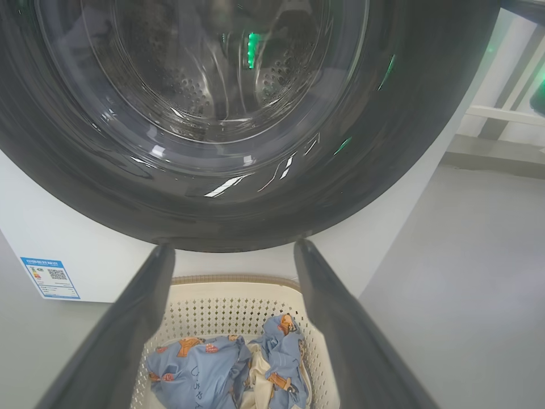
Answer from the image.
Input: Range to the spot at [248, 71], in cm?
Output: 31.4
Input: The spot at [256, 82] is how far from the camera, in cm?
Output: 32.2
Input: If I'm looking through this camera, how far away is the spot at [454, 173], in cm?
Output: 125.5
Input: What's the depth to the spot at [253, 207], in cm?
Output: 33.3
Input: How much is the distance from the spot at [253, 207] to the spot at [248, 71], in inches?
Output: 6.0
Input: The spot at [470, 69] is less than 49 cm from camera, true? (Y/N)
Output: Y
